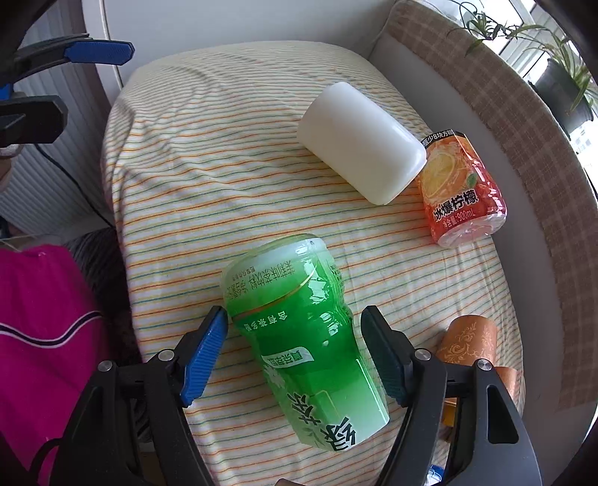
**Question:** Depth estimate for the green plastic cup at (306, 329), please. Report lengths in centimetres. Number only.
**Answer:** 9.7

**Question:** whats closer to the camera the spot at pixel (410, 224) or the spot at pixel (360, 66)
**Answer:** spot at pixel (410, 224)

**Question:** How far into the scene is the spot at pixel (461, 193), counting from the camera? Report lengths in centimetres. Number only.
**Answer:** 14.8

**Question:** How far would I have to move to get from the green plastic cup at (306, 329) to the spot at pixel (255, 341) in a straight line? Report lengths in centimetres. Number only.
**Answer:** 2.6

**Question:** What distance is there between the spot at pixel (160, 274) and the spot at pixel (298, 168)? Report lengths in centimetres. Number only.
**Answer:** 14.5

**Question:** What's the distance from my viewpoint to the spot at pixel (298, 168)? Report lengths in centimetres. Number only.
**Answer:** 19.9

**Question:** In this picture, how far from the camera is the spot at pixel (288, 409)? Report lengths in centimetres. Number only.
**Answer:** 10.2

